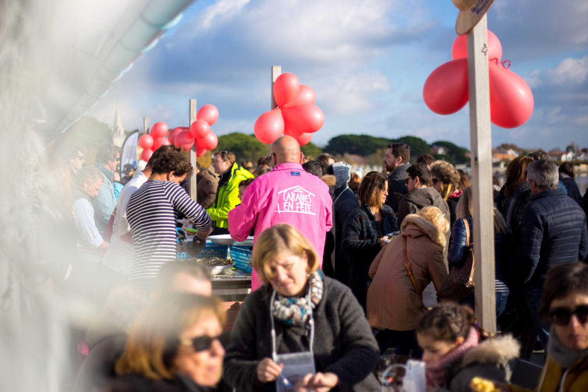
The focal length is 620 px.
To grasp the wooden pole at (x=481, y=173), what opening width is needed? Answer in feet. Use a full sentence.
Width-wise, the wooden pole at (x=481, y=173) comes in at 0.3 feet.
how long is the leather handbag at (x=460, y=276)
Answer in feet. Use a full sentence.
Measured along its longest side, the leather handbag at (x=460, y=276) is about 1.3 feet.
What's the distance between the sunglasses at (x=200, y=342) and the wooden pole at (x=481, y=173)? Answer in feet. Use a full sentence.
The estimated distance from the wooden pole at (x=481, y=173) to the sunglasses at (x=200, y=342) is 4.9 feet.
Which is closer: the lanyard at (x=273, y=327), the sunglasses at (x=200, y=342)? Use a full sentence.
Weighing the lanyard at (x=273, y=327) against the sunglasses at (x=200, y=342) for camera distance, the nearer is the sunglasses.
